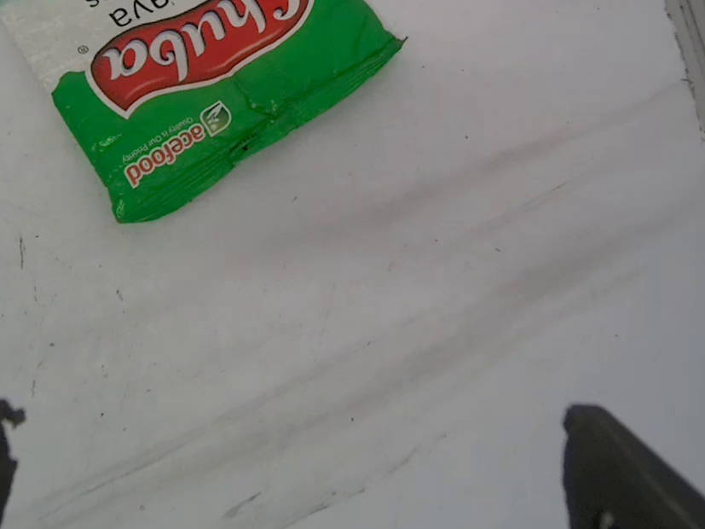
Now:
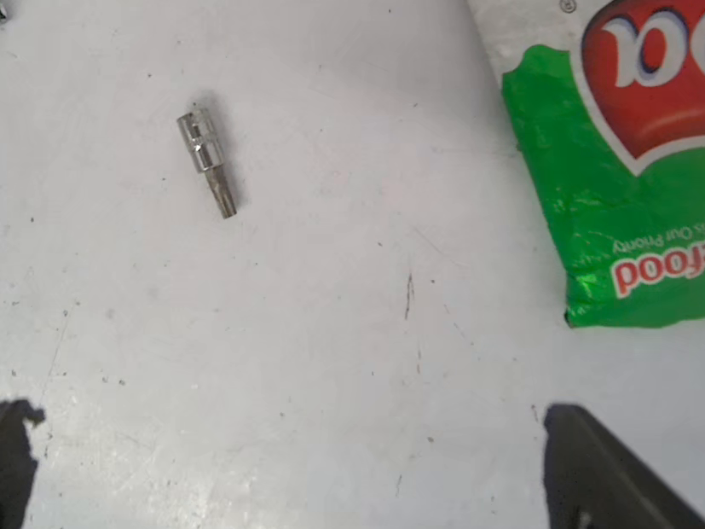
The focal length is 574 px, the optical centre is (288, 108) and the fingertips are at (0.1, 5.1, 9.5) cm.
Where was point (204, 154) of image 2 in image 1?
out of view
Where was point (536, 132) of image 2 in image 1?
[75, 116]
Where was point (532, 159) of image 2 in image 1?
[75, 133]
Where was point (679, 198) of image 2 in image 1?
[152, 123]
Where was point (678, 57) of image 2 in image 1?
[143, 58]
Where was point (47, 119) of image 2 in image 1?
out of view
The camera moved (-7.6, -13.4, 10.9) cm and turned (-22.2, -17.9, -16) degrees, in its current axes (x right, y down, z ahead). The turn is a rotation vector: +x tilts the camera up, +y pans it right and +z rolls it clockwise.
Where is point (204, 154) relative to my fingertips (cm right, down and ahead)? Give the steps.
Same point in image 1: out of view, so can't triangulate
Estimated depth: about 19.9 cm
Right of the camera = (x - centre x) * depth / focal length = (204 - 288) * 19.9 / 574 = -2.9 cm
Down from the camera = (y - centre y) * depth / focal length = (154 - 108) * 19.9 / 574 = 1.6 cm
From the fingertips = (right, down, depth) - fingertips = (-2.9, 1.6, 19.9) - (0.1, 5.1, 9.5) = (-3.0, -3.5, 10.4) cm
Between the fingers? no
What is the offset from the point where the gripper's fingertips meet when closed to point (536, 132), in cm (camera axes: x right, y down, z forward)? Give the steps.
Same point in image 1: (75, 116)
Lens distortion: small
Without the rotation = (75, 116) rotated by (22.2, 17.9, 16) degrees = (292, -146)
Disparity in y = -146 - 132 = -278 px
Pixels from centre = -146 - 108 = -254 px
Depth = (focal length * move down - pixels from centre * move ahead) / disparity = (574 * (-13.4) - (-254) * 10.9) / (-278) = (-7691.6 - (-2768.6)) / (-278) = -4923 / (-278) = 17.7 cm
Right of the camera = (x - centre x) * depth / focal length = (536 - 288) * 17.7 / 574 = 7.6 cm
Down from the camera = (y - centre y) * depth / focal length = (132 - 108) * 17.7 / 574 = 0.7 cm
From the fingertips = (right, down, depth) - fingertips = (7.6, 0.7, 17.7) - (0.1, 5.1, 9.5) = (7.5, -4.4, 8.2) cm
Between the fingers? no
